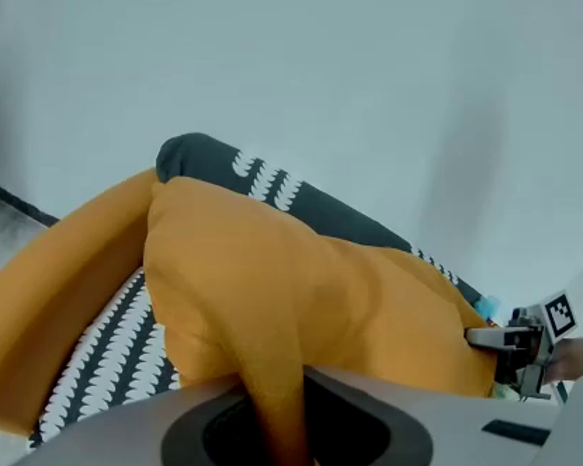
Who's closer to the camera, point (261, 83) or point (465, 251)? point (261, 83)
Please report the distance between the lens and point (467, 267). 70.8 centimetres
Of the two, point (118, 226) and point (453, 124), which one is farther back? point (453, 124)
